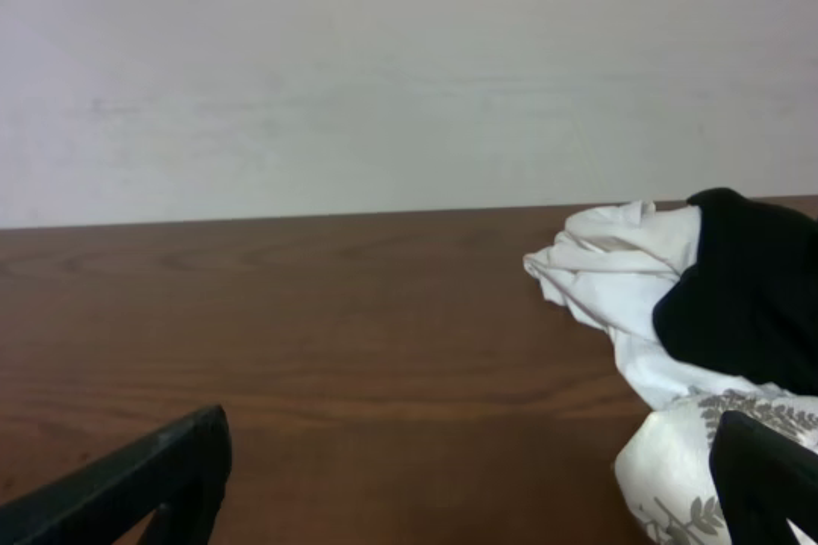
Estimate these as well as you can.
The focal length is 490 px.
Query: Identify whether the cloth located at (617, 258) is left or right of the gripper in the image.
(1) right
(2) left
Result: 1
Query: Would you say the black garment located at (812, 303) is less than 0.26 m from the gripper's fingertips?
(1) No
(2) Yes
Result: 1
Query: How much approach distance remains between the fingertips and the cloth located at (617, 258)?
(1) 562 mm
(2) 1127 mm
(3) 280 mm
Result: 3
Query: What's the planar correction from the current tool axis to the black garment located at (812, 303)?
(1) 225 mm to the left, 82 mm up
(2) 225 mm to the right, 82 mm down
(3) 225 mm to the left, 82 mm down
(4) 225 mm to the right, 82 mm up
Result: 2
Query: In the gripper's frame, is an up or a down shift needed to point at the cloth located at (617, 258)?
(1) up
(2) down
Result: 2
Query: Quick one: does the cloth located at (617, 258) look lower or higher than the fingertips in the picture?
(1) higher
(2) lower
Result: 1
